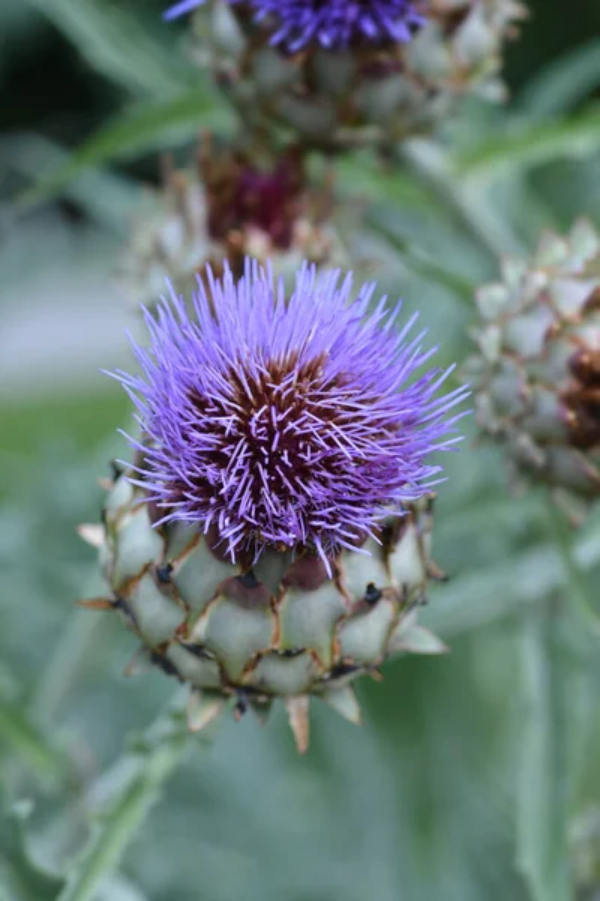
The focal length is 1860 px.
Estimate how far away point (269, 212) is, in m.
0.49
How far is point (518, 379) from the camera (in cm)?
44.0
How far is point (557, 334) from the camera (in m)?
0.44
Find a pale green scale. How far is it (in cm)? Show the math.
Position in the image: (311, 619)
Edges: (299, 647), (327, 581)
Size in the image = sqrt((327 - 299)^2 + (647 - 581)^2) = 72 px
Physical size: about 1.5 cm
Depth = focal length * physical size / size in the image = 1860 * 1.5 / 72 = 38.8 cm
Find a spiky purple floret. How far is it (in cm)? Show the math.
Position in the image: (287, 412)
Edges: (125, 388), (455, 430)
Size in the image = sqrt((455 - 125)^2 + (430 - 388)^2) = 333 px
Physical size: about 6.8 cm
Depth = focal length * physical size / size in the image = 1860 * 6.8 / 333 = 38.0 cm
